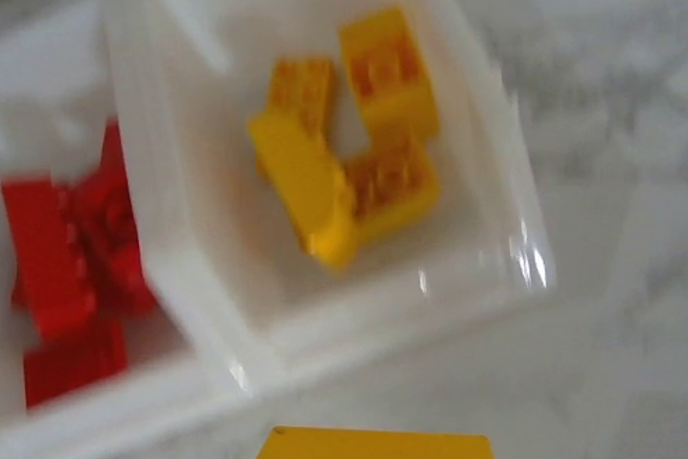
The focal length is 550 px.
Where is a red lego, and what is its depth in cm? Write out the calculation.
Pixel: (79, 360)
Edge pixels: (25, 379), (123, 340)
Apparent size = √((123 − 25)² + (379 − 340)²) = 105 px
Physical size ≈ 4.9 cm
Distance from the camera = focal length × physical size / apparent size = 550 × 4.9 / 105 = 25.7 cm
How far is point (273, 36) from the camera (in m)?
0.268
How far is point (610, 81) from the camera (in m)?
0.249
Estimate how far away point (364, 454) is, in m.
0.090
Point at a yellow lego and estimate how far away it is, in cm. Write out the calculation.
Pixel: (382, 59)
Edge pixels: (353, 93), (426, 66)
Apparent size = √((426 − 353)² + (93 − 66)²) = 78 px
Physical size ≈ 3.2 cm
Distance from the camera = focal length × physical size / apparent size = 550 × 3.2 / 78 = 22.6 cm
